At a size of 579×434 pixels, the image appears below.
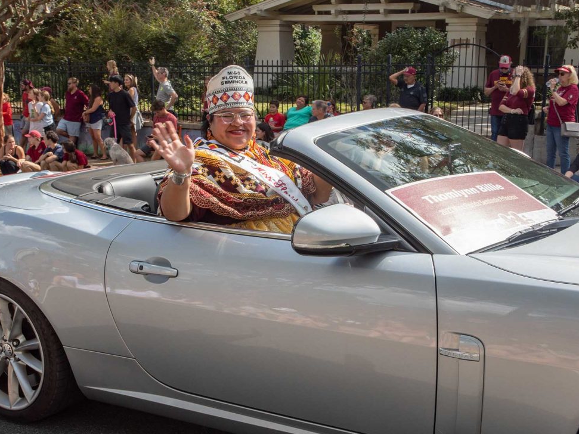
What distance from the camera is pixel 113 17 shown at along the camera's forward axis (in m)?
21.9

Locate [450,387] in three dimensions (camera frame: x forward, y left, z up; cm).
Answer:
(239, -54, -57)

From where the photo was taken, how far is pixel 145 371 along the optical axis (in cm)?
312

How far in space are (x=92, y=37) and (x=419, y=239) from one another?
2113 cm

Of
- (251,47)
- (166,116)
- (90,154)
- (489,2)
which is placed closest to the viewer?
(166,116)

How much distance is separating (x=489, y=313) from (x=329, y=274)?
60 centimetres

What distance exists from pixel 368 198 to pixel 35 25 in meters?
13.2

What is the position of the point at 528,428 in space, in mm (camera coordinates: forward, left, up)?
(2305, -769, -682)

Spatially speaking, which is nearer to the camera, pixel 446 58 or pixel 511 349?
pixel 511 349

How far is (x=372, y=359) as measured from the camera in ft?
8.27

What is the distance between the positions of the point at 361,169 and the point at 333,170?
11cm

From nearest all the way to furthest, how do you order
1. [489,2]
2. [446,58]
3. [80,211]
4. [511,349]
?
[511,349]
[80,211]
[446,58]
[489,2]

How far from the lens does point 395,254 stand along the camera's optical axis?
2588 mm

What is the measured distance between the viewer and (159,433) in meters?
3.55

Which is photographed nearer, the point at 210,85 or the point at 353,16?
the point at 210,85

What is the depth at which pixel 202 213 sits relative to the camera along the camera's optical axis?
126 inches

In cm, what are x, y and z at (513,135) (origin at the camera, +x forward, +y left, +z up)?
(1016, -316, 116)

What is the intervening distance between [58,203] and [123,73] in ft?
48.0

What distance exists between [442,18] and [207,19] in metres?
10.3

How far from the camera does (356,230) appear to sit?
2.52 metres

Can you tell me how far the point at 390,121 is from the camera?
3.30m

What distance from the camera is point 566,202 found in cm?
312

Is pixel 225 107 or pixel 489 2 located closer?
pixel 225 107
